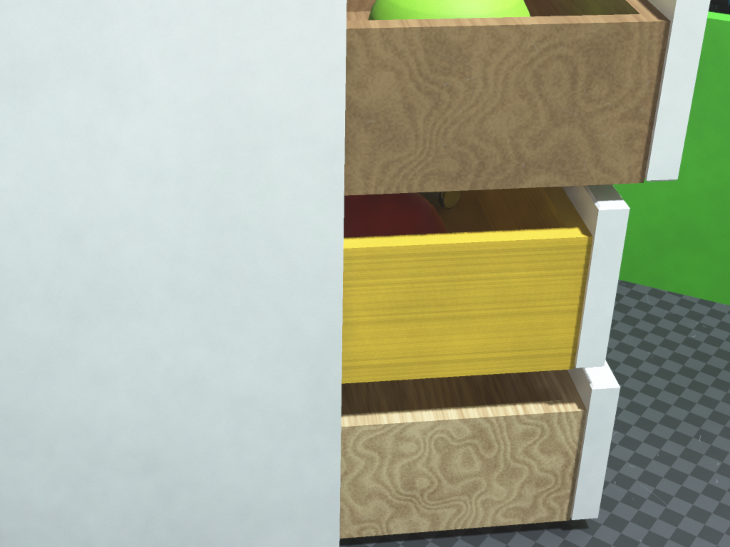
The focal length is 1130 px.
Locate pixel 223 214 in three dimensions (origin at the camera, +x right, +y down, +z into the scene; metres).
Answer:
(-0.049, -0.020, 0.392)

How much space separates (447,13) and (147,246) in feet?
0.45

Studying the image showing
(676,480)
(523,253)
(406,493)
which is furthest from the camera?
(676,480)

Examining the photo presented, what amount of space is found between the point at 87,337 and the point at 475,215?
228 mm

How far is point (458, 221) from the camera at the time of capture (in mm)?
562

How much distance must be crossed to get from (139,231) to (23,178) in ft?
0.14

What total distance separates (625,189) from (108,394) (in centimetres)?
36.2

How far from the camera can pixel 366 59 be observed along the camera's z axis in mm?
382

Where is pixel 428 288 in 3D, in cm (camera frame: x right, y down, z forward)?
(2.4, 0.6, 43.3)

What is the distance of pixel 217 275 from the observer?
40.4cm

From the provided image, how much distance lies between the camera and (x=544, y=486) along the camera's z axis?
1.622 ft

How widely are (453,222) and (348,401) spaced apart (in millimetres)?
105

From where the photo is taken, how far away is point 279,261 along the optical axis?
15.92 inches

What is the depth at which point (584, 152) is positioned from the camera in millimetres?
411

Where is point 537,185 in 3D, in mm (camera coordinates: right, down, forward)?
(63, -32, 416)

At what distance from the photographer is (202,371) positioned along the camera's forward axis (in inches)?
16.72

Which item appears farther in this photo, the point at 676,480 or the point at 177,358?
the point at 676,480

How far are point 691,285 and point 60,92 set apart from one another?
43.8 centimetres

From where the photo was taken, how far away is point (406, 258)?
1.393ft

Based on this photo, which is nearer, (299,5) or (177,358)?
(299,5)

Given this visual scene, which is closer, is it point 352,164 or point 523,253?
point 352,164

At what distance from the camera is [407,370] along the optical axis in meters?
0.45

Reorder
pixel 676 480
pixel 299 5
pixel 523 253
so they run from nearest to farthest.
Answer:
pixel 299 5 → pixel 523 253 → pixel 676 480
